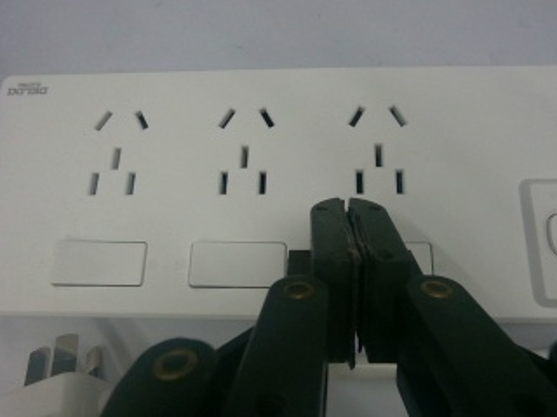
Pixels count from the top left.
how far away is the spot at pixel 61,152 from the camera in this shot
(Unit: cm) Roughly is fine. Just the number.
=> 14
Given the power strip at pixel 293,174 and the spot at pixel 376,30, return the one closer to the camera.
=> power strip at pixel 293,174
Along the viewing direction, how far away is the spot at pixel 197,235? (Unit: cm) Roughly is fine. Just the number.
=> 12
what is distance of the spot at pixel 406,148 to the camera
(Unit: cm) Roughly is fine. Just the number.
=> 12
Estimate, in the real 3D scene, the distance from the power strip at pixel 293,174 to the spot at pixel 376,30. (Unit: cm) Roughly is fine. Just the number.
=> 9
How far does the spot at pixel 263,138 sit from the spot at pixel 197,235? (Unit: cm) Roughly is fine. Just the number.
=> 4
